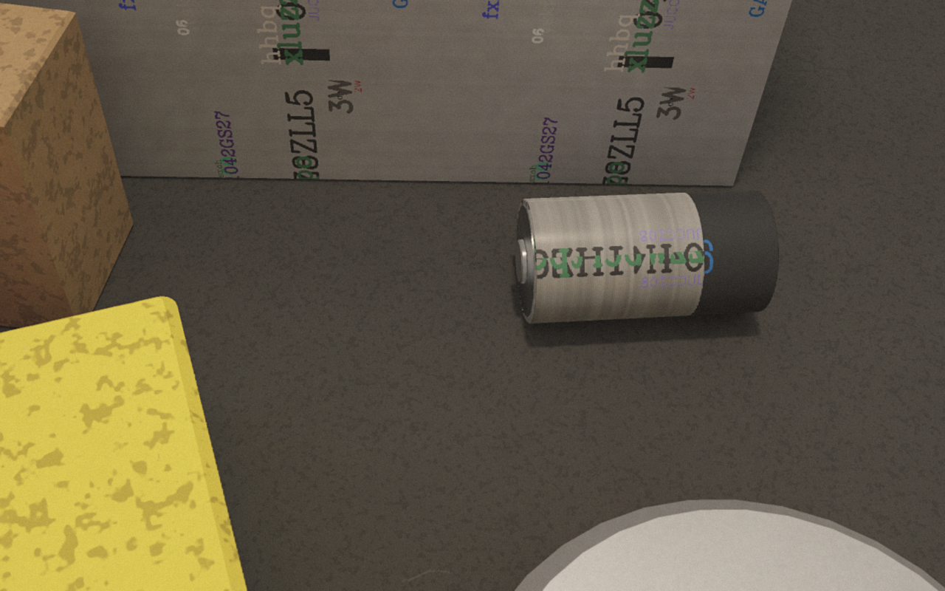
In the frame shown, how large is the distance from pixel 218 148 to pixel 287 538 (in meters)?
0.096

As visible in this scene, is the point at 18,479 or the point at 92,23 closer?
the point at 18,479

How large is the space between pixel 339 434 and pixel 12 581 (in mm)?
73

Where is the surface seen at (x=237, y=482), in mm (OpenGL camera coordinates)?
(-44, -35, -203)

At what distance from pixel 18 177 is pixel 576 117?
11.8 centimetres

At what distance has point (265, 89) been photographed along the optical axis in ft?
0.771

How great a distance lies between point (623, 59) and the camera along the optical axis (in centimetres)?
23.1

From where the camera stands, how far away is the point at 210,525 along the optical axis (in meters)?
0.156

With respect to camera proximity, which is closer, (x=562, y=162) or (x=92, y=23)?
(x=92, y=23)

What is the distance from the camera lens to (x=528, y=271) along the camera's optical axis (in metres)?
0.221

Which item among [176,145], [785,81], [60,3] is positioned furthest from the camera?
[785,81]

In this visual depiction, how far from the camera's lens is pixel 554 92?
0.780ft

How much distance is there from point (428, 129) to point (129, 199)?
0.071 m

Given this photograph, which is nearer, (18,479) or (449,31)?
(18,479)

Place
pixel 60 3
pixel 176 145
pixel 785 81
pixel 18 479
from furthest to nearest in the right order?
pixel 785 81 → pixel 176 145 → pixel 60 3 → pixel 18 479

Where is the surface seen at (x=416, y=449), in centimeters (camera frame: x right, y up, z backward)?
(-1.1, -3.0, -20.9)

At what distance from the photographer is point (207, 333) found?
225mm

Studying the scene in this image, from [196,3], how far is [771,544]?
0.492 ft

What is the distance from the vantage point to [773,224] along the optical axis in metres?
0.218

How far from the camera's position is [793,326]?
234 millimetres

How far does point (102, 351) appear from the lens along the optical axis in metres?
0.175

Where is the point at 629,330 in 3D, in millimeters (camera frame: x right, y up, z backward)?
(34, -7, -231)

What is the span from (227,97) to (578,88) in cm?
7.7
